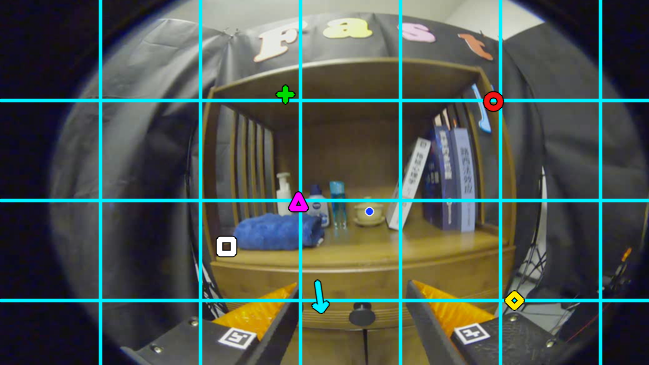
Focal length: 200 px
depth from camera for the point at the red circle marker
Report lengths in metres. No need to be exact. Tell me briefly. The depth is 0.25 metres.
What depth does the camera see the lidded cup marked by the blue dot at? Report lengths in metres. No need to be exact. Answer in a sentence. The camera is 0.51 metres from the lidded cup marked by the blue dot.
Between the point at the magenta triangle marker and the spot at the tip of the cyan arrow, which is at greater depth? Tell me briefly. It's the point at the magenta triangle marker.
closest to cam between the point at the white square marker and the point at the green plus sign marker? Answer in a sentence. Pretty sure it's the point at the white square marker.
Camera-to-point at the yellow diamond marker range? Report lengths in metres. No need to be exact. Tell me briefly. About 0.56 metres from the camera.
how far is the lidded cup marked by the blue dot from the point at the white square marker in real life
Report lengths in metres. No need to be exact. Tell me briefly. Close to 0.36 metres.
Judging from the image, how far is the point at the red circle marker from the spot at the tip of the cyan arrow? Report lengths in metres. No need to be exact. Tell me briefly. It's about 0.51 metres.
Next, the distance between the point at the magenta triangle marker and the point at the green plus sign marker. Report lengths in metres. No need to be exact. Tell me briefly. Looks like 0.39 metres.
